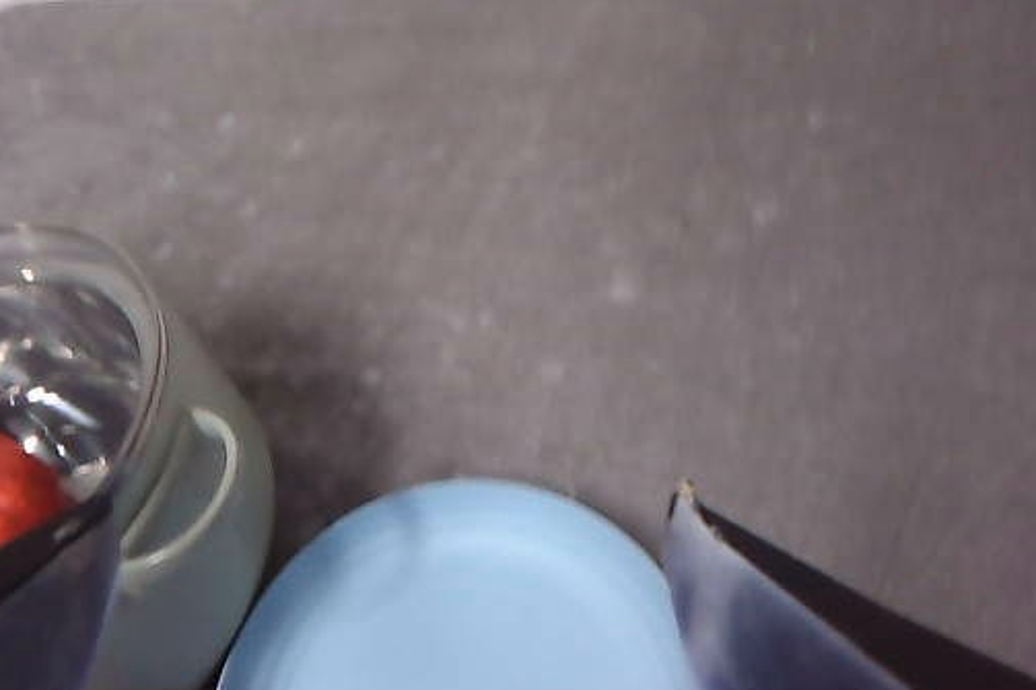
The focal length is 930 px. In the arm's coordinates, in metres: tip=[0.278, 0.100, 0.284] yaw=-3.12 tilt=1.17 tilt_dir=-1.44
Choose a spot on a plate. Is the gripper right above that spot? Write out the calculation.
Plate: pixel (480, 653)
Where the gripper would land: below the image
Gap right in the image ≈ 0.016 m
Gap up in the image ≈ -0.036 m (measured in the arm's xy plane; from this camera angle, the point appears above the landing spot)
Image right, in the arm's axes = (cos(yaw), sin(yaw)) = (cos(-3.12), sin(-3.12)) = (-1.000, -0.022)
Image up, in the arm's axes = (-sin(yaw), cos(yaw)) = (0.022, -1.000)
Move = gap right * image right + gap up * image up = 0.016 * (-1.000, -0.022) + (-0.036) * (0.022, -1.000) = (-0.017, 0.036) m
Goal = tip + move = (0.278, 0.100) + (-0.017, 0.036) = (0.261, 0.136) m
Length of the move = sqrt((-0.017)^2 + 0.036^2) = 0.040 m
Lined up (within 0.02 m)? 0.040 >= 0.02, so no
